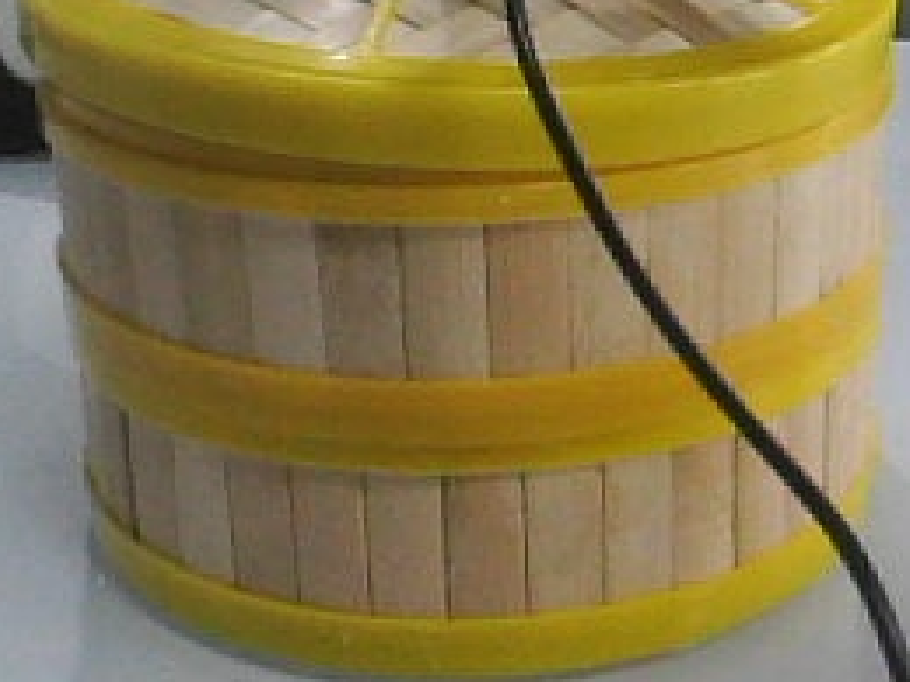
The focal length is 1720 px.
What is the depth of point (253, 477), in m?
0.392
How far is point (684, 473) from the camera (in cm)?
39.5
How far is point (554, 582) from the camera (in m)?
0.393
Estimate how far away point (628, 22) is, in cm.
37.9
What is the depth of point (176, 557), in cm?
41.5
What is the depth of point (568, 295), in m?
0.368
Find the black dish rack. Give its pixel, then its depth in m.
(5, 117), 0.759 m
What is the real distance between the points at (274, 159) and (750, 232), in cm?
10.5
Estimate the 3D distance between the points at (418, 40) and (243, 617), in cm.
14.2
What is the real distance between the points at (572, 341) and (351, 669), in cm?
9.8
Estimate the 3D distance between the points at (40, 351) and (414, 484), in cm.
25.0
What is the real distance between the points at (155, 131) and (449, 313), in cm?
7.3
